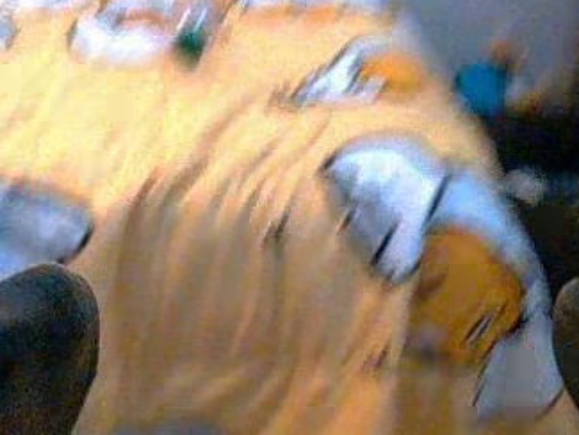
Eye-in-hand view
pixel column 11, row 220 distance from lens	483 millimetres
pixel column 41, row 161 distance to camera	498 millimetres
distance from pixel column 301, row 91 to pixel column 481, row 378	263 millimetres
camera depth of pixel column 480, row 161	543 millimetres
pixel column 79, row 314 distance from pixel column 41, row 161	435 millimetres
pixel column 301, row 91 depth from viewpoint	577 millimetres
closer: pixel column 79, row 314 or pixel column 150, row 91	Pixel column 79, row 314
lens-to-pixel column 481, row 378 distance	536 millimetres
